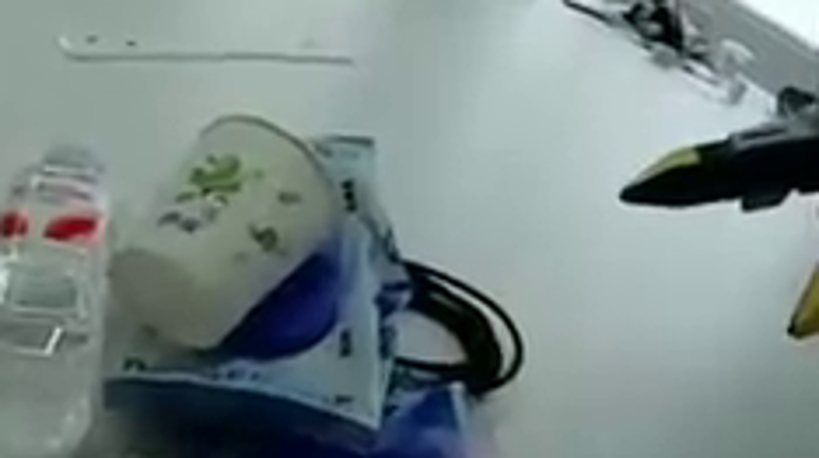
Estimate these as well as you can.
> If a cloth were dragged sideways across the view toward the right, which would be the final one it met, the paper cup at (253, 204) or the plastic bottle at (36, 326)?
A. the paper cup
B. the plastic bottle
A.
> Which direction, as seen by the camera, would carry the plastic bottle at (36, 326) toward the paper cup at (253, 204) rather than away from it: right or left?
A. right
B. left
A.
